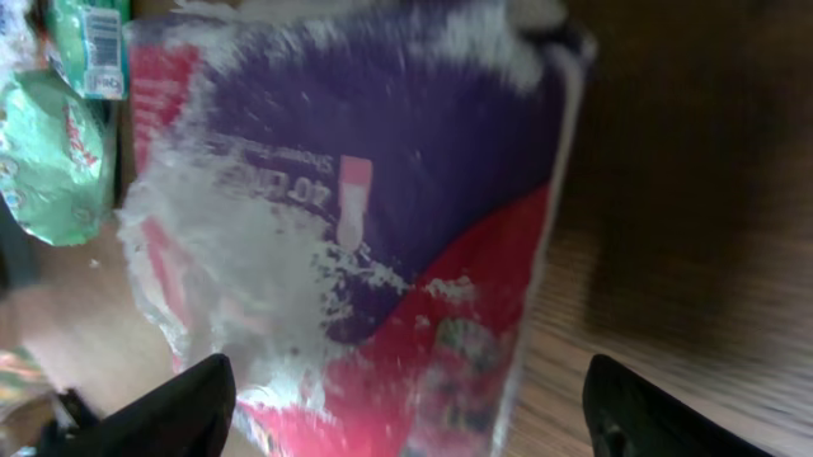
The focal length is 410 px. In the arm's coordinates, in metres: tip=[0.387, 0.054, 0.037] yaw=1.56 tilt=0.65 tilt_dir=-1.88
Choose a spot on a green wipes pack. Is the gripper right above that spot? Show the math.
Green wipes pack: at (64, 210)
Spot straight below the gripper: (492, 305)
Error right in the image ≈ -0.285 m
Error up in the image ≈ 0.002 m
Image right, in the arm's axes = (cos(yaw), sin(yaw)) = (cos(1.56), sin(1.56)) = (0.011, 1.000)
Image up, in the arm's axes = (-sin(yaw), cos(yaw)) = (-1.000, 0.011)
Move = error right × image right + error up × image up = -0.285 × (0.011, 1.000) + 0.002 × (-1.000, 0.011) = (-0.005, -0.285) m
New position = tip + move = (0.387, 0.054) + (-0.005, -0.285) = (0.382, -0.231) m
Length of the move = √((-0.005)² + (-0.285)²) = 0.285 m
Lined up (within 0.02 m)? 0.285 ≥ 0.02, so no
